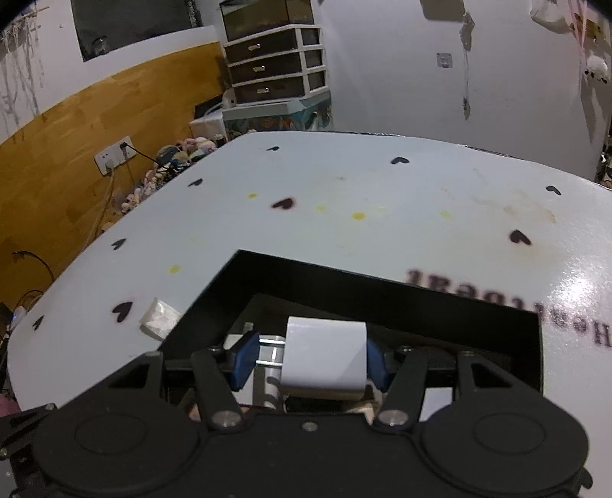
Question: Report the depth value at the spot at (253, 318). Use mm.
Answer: 204 mm

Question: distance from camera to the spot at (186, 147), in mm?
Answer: 962 mm

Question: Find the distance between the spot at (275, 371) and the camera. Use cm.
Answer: 15.0 cm

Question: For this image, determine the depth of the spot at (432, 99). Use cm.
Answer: 82.7 cm

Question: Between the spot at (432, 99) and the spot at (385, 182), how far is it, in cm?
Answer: 75.2 cm

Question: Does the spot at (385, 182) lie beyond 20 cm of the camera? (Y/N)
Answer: Y

